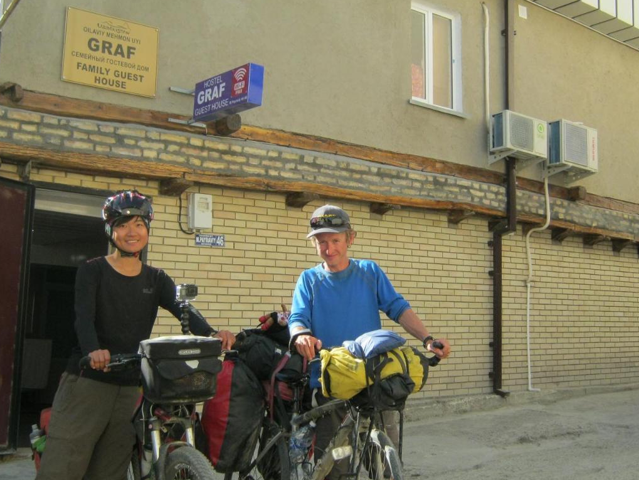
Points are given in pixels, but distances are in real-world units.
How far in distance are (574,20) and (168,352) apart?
9849 millimetres

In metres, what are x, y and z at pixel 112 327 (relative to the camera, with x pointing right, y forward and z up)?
(-0.99, 3.61, -0.42)

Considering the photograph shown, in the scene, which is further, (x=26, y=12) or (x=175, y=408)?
(x=26, y=12)

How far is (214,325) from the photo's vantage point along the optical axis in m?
7.11

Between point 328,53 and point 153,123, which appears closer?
point 153,123

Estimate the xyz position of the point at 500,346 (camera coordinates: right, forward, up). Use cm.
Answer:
(229, 960, -135)

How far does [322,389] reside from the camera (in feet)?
12.5

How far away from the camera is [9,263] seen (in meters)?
5.87

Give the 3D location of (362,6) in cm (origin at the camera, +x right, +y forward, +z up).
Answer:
(49, 855, 266)

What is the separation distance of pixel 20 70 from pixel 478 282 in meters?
5.98

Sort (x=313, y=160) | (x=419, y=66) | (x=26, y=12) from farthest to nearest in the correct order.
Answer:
(x=419, y=66)
(x=313, y=160)
(x=26, y=12)

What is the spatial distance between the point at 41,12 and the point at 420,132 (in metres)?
4.54

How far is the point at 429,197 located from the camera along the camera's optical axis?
8.73 meters

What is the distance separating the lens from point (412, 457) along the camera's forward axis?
6.60 meters

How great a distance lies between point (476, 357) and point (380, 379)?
6442 millimetres

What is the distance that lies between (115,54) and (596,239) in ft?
24.7

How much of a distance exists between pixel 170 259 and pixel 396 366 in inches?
154

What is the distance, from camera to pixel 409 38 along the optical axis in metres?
8.97

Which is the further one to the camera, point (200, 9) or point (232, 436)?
point (200, 9)

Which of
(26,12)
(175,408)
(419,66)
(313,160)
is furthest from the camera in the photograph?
(419,66)

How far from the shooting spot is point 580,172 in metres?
10.6

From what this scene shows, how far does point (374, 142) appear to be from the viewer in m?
8.49

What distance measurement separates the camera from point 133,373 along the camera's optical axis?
3653mm
